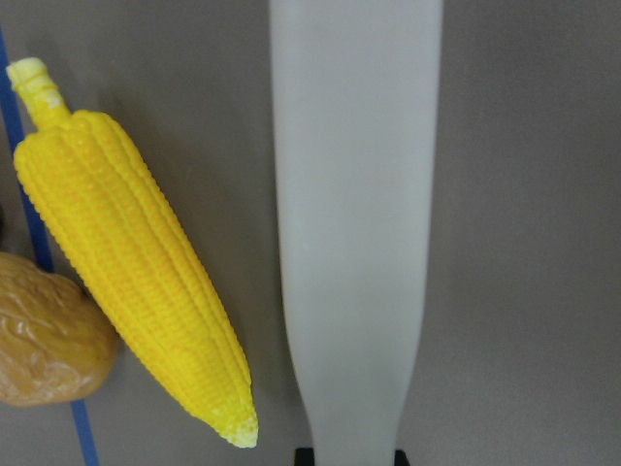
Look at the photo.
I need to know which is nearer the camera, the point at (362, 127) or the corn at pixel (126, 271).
That's the point at (362, 127).
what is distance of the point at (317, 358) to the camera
I'd estimate 17.6 cm.
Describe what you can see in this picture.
A long pale grey object extends up from the bottom edge over a grey surface, with a yellow toy corn cob, a rounded brown object and a blue line to its left.
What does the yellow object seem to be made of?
It seems to be made of plastic.
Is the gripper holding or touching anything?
It seems to have hold of one end of a long, pale grey object.
